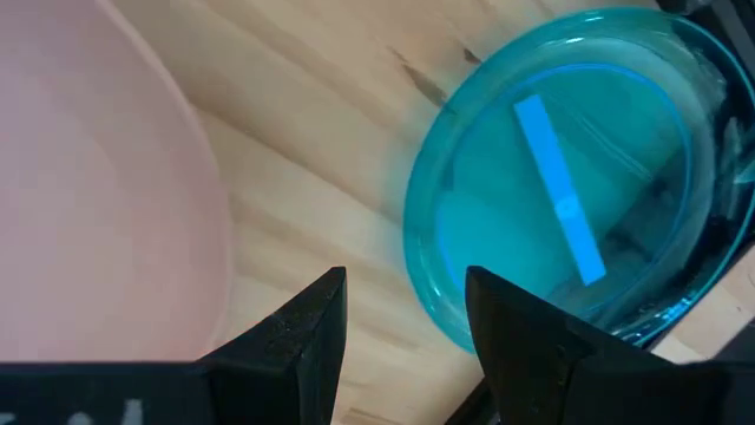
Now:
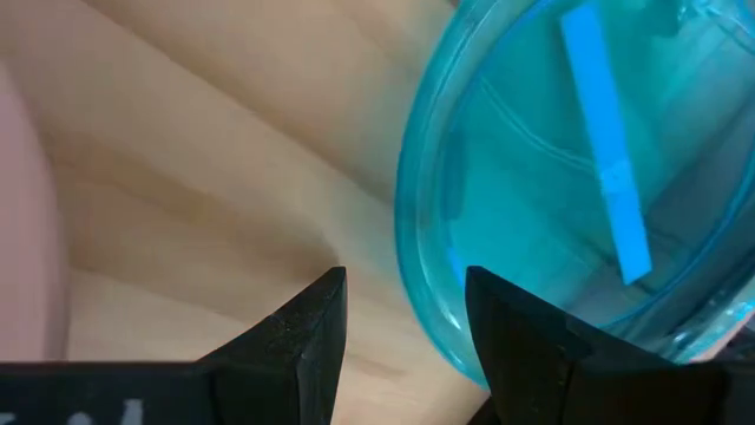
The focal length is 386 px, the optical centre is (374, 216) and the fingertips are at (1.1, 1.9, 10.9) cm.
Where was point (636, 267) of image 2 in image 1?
[593, 272]
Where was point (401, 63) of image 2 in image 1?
[406, 139]
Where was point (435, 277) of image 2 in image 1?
[434, 273]
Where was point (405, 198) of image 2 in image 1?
[410, 219]
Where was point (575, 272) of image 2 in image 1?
[543, 272]
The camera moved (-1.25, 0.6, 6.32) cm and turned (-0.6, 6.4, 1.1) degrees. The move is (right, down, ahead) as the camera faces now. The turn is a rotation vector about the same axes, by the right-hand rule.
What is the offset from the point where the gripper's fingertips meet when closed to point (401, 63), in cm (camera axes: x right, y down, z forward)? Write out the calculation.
In image 1: (406, 139)
Lens distortion: small
Corrected for the turn = (406, 139) rotated by (0.6, -6.4, -1.1) degrees = (361, 135)
Shift in y = 135 - 63 = 72 px
Pixels from centre = 135 - 216 = -81 px
Depth = (focal length × move down - pixels from centre × move ahead) / shift = (386 × 0.6 - (-81) × 6.32) / 72 = (231.6 - (-511.92)) / 72 = 743.52 / 72 = 10.3 cm
Right of the camera = (x - centre x) × depth / focal length = (401 - 374) × 10.3 / 386 = 0.7 cm
Down from the camera = (y - centre y) × depth / focal length = (63 - 216) × 10.3 / 386 = -4.1 cm
From the fingertips = (right, down, depth) - fingertips = (0.7, -4.1, 10.3) - (1.1, 1.9, 10.9) = (-0.4, -6.0, -0.6) cm
Would the fingertips close on that exact spot? no
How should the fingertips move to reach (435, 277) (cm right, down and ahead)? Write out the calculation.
In image 1: (434, 273)
Lens distortion: small
Corrected for the turn = (434, 273) rotated by (0.6, -6.4, -1.1) degrees = (391, 268)
Shift in x = 391 - 435 = -44 px
Pixels from centre = 391 - 374 = 17 px
Depth = (focal length × move right - pixels from centre × move ahead) / shift = (386 × (-1.25) - 17 × 6.32) / (-44) = (-482.5 - 107.44) / (-44) = -589.94 / (-44) = 13.4 cm
Right of the camera = (x - centre x) × depth / focal length = (435 - 374) × 13.4 / 386 = 2.1 cm
Down from the camera = (y - centre y) × depth / focal length = (277 - 216) × 13.4 / 386 = 2.1 cm
From the fingertips = (right, down, depth) - fingertips = (2.1, 2.1, 13.4) - (1.1, 1.9, 10.9) = (1.0, 0.2, 2.5) cm
Would the fingertips close on that exact spot? no
